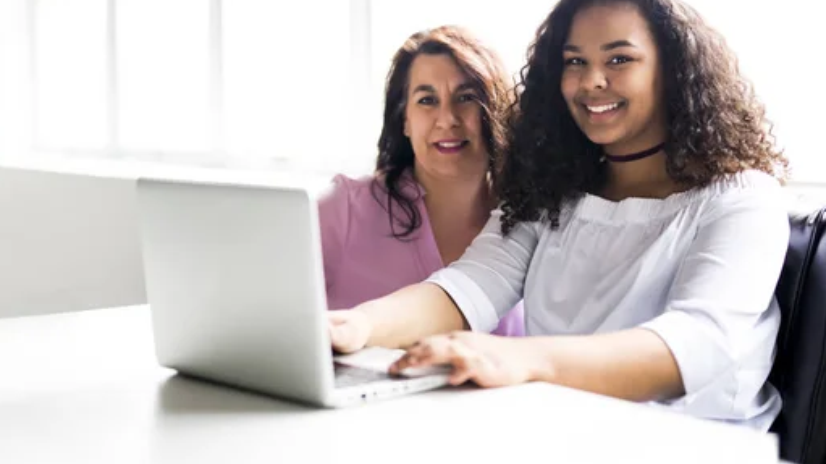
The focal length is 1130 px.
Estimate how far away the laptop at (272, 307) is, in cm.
137.7
